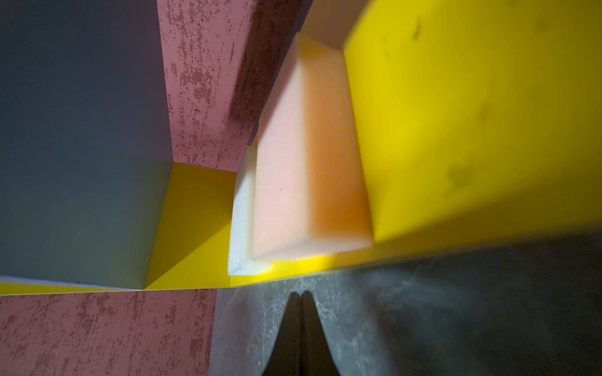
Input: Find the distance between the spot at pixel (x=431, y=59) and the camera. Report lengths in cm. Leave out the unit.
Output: 6.8
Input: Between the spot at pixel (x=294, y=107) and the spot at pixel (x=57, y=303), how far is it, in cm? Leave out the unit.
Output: 76.1
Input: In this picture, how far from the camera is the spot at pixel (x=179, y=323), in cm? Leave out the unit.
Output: 58.5
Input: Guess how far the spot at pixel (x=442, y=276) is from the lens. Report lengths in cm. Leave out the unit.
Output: 6.7
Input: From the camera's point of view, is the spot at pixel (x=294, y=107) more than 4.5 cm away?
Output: Yes
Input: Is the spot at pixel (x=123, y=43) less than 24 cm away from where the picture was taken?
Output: Yes
